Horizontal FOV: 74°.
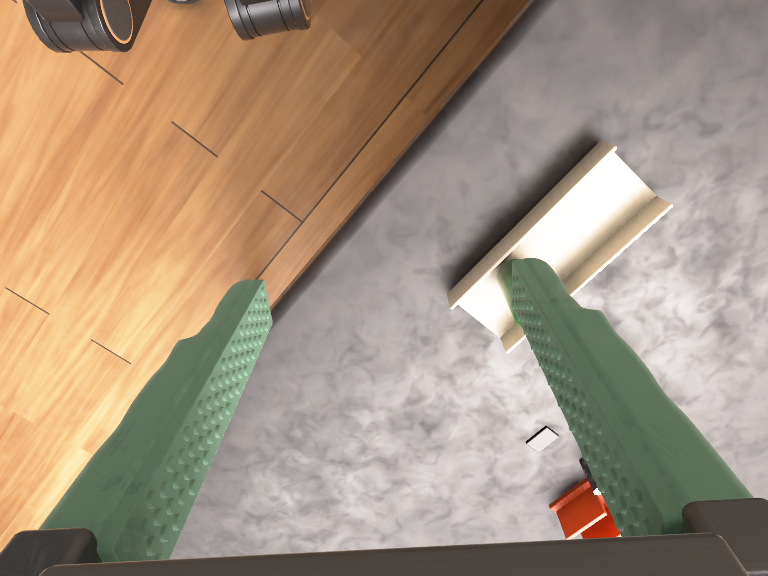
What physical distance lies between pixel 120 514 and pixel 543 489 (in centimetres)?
70.1

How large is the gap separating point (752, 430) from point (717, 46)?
471mm

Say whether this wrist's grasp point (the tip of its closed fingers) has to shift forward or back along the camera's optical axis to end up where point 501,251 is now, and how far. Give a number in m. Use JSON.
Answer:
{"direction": "forward", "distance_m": 0.348}

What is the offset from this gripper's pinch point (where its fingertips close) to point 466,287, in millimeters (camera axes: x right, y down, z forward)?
(85, -2, 362)

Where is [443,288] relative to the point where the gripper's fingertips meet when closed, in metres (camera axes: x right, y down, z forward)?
(0.064, -0.001, 0.392)

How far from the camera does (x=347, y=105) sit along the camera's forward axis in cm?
120.2

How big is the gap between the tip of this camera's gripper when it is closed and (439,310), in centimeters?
40.9

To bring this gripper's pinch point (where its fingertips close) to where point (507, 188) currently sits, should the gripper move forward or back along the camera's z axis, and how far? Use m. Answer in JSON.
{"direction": "forward", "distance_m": 0.343}

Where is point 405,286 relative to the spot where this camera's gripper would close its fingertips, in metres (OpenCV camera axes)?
(0.022, -0.003, 0.391)

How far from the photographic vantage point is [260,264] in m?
1.38

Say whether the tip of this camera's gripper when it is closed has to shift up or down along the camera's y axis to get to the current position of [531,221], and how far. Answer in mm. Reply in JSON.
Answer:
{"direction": "up", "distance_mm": 68}

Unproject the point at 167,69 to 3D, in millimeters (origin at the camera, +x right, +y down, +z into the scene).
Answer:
(-502, -507, 1171)

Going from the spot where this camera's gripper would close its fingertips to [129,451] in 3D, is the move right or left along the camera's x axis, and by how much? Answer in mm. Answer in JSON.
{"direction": "left", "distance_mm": 49}

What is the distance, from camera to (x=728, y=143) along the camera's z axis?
491 millimetres

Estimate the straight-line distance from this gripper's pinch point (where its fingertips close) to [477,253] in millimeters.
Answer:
388

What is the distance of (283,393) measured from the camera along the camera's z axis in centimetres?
62.2

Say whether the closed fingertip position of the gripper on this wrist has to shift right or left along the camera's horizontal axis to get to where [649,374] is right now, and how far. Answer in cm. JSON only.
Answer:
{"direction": "right", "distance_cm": 5.2}

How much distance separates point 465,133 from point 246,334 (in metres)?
0.40

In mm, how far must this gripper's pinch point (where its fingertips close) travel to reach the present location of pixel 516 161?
378

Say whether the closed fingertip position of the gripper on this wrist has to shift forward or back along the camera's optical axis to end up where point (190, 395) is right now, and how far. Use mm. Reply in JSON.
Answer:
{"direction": "back", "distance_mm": 59}
